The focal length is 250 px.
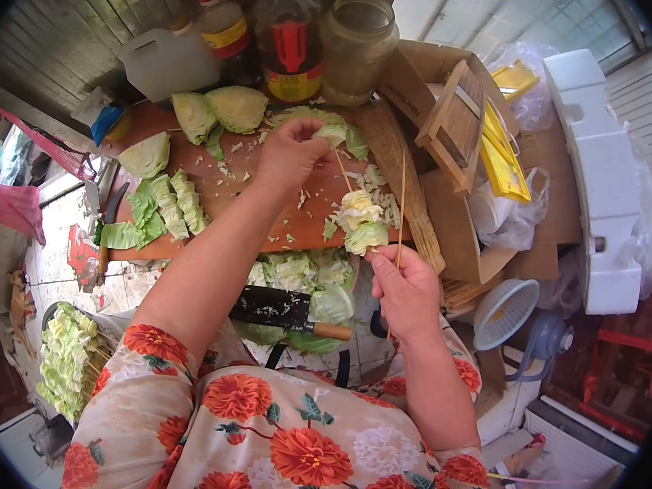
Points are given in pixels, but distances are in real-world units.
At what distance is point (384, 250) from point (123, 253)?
0.56m

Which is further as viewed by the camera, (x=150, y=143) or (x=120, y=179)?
(x=120, y=179)

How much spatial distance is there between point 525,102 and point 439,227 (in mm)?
450

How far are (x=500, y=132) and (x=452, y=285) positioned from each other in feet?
1.30

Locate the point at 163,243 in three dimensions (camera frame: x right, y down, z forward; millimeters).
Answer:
(-346, 0, 456)

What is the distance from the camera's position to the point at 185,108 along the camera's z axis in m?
0.37

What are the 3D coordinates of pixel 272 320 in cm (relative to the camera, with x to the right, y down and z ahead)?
(-11.3, 16.3, 51.6)

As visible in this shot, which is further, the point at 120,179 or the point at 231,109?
the point at 120,179

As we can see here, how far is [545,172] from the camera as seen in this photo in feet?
1.38

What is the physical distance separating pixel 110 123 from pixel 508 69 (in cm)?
105.2

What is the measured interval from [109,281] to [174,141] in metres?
0.67

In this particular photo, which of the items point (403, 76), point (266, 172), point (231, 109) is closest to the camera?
point (266, 172)

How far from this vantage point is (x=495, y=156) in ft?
1.27

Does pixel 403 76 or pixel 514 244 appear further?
pixel 514 244

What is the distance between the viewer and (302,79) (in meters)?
0.35

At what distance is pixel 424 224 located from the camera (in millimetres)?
445

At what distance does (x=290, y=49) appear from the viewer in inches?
10.89

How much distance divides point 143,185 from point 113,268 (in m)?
0.51

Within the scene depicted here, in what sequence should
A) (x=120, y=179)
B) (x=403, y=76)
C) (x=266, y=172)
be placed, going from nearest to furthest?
(x=266, y=172) < (x=403, y=76) < (x=120, y=179)

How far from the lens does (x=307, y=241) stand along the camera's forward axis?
473 millimetres

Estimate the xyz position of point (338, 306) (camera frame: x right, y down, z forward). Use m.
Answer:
(0.028, 0.138, 0.549)

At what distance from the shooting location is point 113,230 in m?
0.43

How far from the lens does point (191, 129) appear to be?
39.9cm
